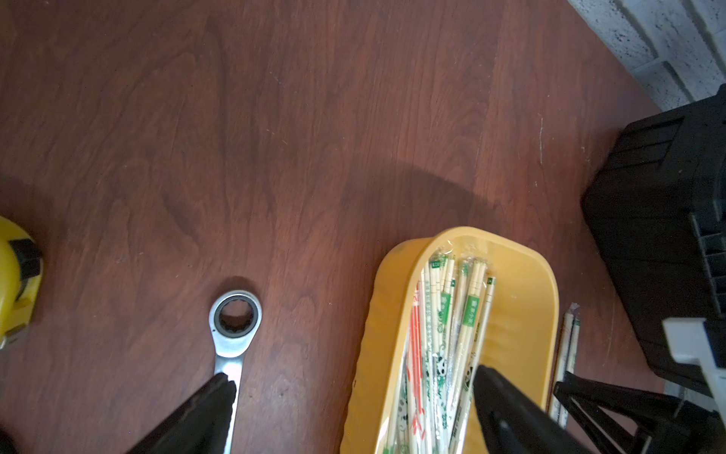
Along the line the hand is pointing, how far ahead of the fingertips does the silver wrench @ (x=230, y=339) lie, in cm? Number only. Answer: 5.2
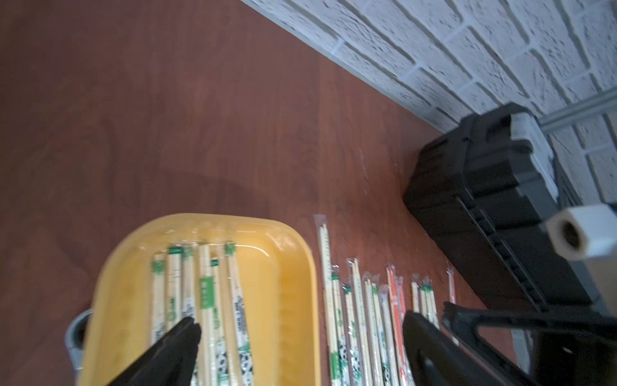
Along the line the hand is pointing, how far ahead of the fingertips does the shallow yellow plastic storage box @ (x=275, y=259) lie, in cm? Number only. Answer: 13.3
